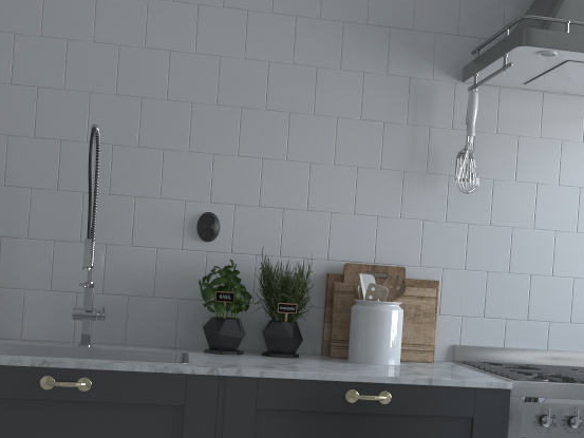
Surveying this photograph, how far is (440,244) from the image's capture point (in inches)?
131

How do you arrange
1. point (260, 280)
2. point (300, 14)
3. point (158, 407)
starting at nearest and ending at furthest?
1. point (158, 407)
2. point (260, 280)
3. point (300, 14)

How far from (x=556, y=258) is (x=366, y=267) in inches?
28.2

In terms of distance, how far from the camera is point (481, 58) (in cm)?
316

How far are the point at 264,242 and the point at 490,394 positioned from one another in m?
0.98

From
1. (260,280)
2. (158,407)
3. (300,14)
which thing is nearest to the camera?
(158,407)

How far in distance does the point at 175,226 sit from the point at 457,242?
0.99 meters

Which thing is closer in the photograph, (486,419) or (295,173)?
(486,419)

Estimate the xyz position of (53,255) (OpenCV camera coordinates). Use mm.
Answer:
(-788, 125, 3165)

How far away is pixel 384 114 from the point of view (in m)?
3.32

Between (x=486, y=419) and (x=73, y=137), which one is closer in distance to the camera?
(x=486, y=419)

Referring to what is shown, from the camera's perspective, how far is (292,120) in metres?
3.28

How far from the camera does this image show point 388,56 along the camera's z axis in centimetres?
334

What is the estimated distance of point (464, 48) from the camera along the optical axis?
3370 millimetres

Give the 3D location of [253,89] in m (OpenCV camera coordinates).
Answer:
(-0.13, -0.44, 3.27)

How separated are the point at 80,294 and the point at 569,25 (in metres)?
1.81

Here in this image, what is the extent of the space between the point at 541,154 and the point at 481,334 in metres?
0.69

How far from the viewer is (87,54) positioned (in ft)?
10.5

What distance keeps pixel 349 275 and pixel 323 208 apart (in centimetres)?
25

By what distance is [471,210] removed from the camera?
3342mm

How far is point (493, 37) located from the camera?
307cm

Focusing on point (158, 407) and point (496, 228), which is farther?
point (496, 228)

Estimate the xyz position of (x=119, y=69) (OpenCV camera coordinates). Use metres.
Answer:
(-0.57, -0.50, 3.22)
